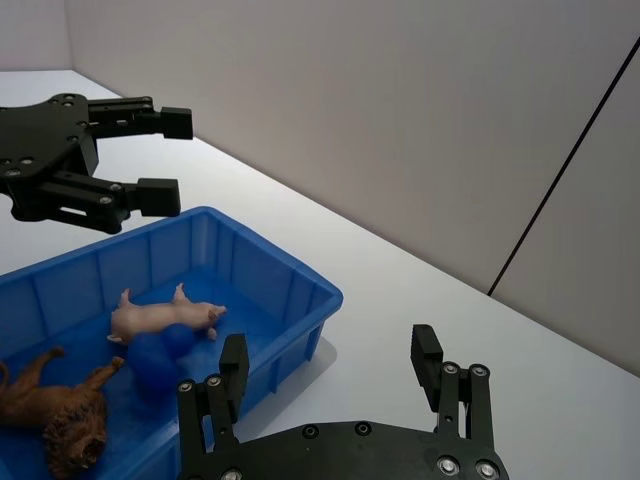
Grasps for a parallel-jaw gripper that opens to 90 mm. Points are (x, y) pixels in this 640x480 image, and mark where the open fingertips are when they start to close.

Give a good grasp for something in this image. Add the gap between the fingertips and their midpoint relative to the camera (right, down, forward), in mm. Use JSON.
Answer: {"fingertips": [[104, 327], [188, 383]], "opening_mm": 90, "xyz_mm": [-137, 91, 311]}

